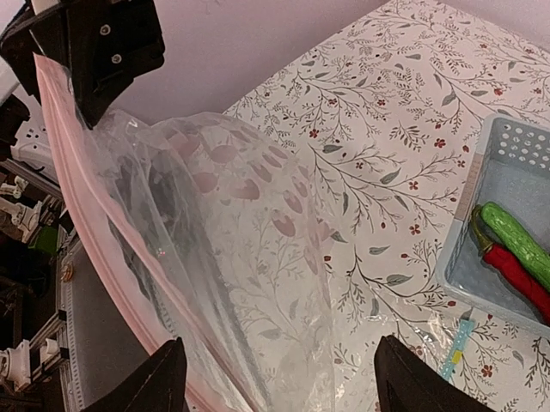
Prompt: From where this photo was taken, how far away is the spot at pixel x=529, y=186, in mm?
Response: 272

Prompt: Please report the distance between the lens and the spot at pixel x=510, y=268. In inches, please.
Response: 9.4

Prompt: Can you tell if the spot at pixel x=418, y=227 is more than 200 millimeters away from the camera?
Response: yes

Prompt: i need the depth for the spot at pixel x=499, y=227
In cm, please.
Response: 25.5

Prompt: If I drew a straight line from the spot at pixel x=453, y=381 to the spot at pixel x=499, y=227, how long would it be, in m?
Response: 0.175

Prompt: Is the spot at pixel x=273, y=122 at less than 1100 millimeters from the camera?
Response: yes

